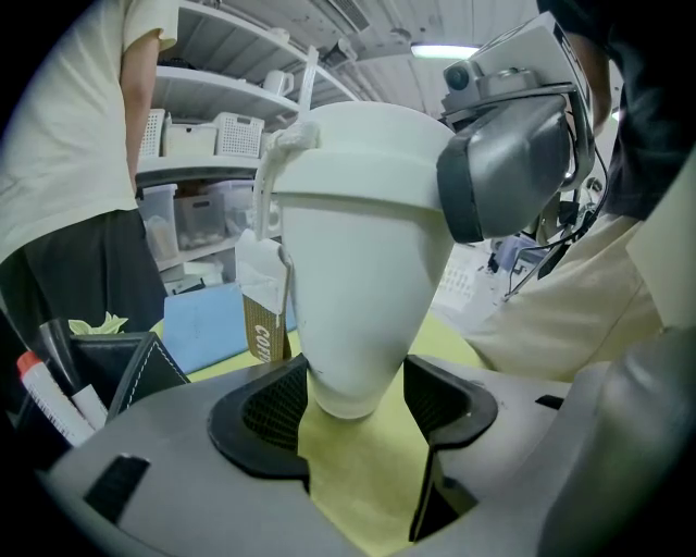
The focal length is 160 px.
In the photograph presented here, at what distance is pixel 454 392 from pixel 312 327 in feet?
0.26

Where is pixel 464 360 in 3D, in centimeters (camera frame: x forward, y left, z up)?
(20.6, -16.8, -12.6)

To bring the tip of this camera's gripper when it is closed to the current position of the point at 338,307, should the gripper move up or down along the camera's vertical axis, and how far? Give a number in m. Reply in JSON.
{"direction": "up", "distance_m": 0.041}

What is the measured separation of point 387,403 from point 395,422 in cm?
2.2

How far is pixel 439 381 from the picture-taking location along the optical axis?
0.246 ft

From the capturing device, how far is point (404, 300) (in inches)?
2.70

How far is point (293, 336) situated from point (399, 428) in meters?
0.16

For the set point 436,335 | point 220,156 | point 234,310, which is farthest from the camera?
point 220,156

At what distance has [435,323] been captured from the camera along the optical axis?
280mm

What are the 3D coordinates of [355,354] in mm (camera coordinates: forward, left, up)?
(87, -1, -43)

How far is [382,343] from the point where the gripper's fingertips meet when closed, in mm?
34

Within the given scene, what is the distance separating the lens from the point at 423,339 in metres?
0.24

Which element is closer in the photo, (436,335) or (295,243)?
(295,243)

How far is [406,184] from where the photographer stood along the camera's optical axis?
0.146 feet

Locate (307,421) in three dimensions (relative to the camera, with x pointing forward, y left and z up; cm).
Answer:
(11.9, 4.2, -13.2)

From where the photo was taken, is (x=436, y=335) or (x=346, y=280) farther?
(x=436, y=335)

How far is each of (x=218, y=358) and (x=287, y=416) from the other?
0.437ft

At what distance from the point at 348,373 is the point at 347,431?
0.08 metres

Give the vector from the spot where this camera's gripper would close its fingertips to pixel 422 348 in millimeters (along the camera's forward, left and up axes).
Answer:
(115, -95, -53)

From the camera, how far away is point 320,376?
0.341ft

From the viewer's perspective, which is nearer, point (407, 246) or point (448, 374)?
point (407, 246)

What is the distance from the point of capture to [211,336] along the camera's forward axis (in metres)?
0.17

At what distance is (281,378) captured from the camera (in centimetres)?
7.9

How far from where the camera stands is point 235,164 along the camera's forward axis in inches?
24.94

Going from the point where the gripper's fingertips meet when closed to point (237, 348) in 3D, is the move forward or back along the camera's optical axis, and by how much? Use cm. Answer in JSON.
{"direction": "forward", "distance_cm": 5.8}

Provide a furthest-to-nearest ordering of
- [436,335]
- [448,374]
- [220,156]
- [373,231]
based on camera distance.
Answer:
[220,156]
[436,335]
[448,374]
[373,231]

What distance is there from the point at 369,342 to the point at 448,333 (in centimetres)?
24.9
